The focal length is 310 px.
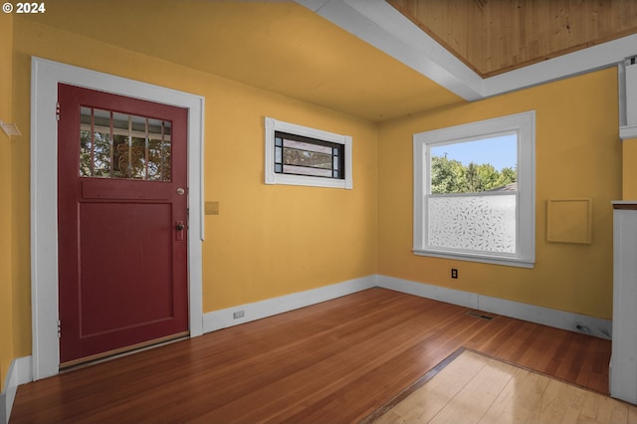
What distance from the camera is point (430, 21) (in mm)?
2609

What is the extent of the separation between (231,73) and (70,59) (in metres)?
1.23

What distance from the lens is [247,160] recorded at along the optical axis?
10.7 ft

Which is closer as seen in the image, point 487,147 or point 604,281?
point 604,281

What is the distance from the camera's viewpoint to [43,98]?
217cm

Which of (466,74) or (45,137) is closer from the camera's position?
(45,137)

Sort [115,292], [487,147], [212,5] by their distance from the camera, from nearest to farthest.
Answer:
1. [212,5]
2. [115,292]
3. [487,147]

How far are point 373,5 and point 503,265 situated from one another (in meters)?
2.97

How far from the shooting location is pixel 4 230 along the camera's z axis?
6.16ft

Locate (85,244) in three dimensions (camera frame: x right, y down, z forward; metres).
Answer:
(-1.79, 0.25, 2.36)

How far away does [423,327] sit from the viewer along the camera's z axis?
10.1 feet

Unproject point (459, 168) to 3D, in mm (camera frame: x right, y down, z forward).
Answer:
(1794, -552, 3922)

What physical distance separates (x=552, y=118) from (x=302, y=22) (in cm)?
268

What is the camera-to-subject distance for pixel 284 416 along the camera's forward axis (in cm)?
177

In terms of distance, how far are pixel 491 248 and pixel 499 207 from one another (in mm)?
486

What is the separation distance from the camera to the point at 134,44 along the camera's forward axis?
243 cm

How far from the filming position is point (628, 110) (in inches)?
102

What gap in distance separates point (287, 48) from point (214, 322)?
257 cm

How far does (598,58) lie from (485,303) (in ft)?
8.67

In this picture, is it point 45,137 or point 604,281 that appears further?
point 604,281

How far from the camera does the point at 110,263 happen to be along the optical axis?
8.09ft

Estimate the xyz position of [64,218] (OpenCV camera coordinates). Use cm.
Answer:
(-188, 5, 228)

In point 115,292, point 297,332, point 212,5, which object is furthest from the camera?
point 297,332
